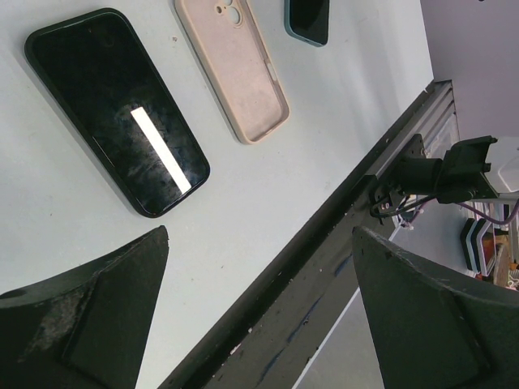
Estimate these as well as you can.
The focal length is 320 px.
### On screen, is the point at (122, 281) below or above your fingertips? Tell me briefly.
The point at (122, 281) appears below the fingertips in the image.

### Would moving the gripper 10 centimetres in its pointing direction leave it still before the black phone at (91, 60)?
yes

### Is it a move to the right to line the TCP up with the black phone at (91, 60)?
no

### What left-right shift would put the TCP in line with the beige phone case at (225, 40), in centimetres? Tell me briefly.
Best guess: 3.3 centimetres to the left.

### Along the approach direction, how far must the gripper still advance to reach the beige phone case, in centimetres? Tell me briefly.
Estimated 22.9 centimetres.

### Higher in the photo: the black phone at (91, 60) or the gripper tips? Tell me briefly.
In the photo, the black phone at (91, 60) appears higher than the gripper tips.

